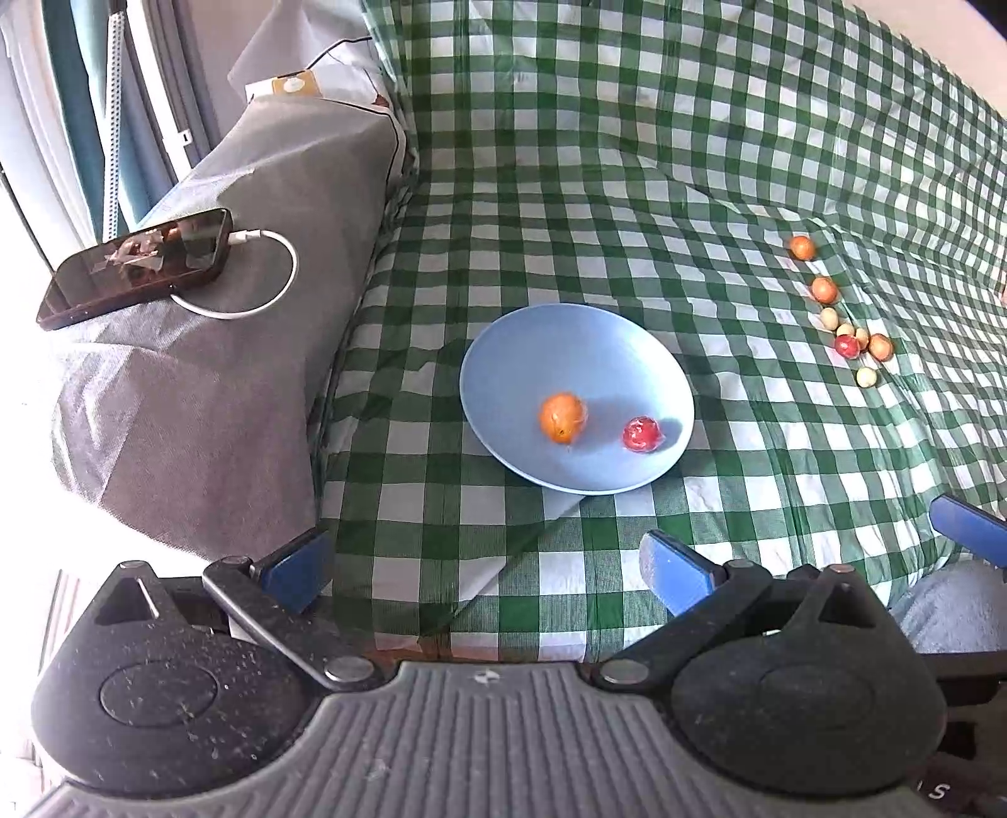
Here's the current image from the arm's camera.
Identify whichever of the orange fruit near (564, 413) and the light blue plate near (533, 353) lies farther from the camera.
the light blue plate
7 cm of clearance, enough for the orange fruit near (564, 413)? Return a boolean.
true
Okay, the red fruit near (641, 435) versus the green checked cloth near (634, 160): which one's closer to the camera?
the red fruit
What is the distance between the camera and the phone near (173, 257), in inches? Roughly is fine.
10 in
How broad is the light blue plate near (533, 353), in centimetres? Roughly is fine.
20 cm
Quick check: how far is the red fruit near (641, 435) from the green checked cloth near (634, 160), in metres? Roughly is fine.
0.46 m
